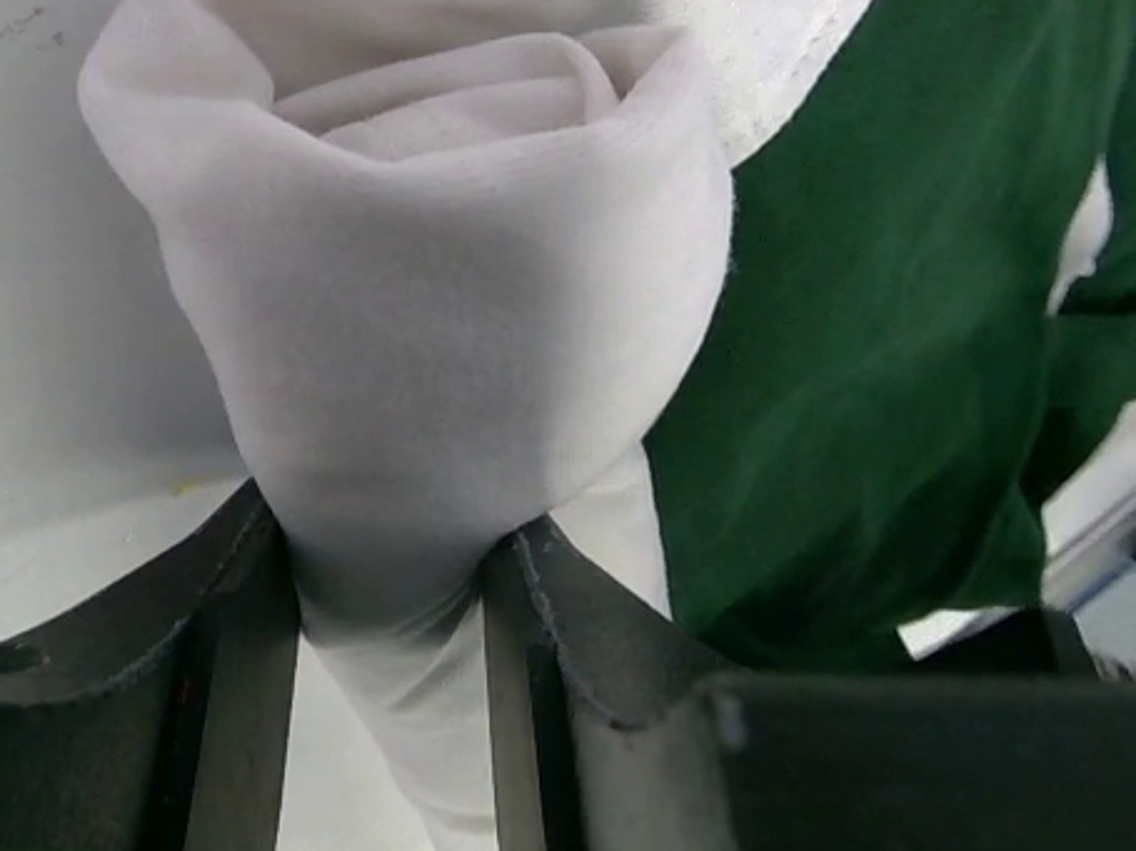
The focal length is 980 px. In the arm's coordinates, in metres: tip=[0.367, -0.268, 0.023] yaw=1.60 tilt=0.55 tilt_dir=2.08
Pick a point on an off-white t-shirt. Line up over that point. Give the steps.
Off-white t-shirt: pixel (440, 313)
Spot straight below the gripper: (396, 484)
Offset right in the image ≈ -0.003 m
Offset up in the image ≈ 0.042 m
Image right, in the arm's axes = (cos(yaw), sin(yaw)) = (cos(1.60), sin(1.60)) = (-0.029, 1.000)
Image up, in the arm's axes = (-sin(yaw), cos(yaw)) = (-1.000, -0.029)
Move = offset right * image right + offset up * image up = -0.003 * (-0.029, 1.000) + 0.042 * (-1.000, -0.029) = (-0.042, -0.004) m
Target = tip + move = (0.367, -0.268) + (-0.042, -0.004) = (0.325, -0.272) m
Length of the move = sqrt((-0.042)^2 + (-0.004)^2) = 0.042 m
Lined up to begin with (within 0.02 m)? 0.042 >= 0.02, so no
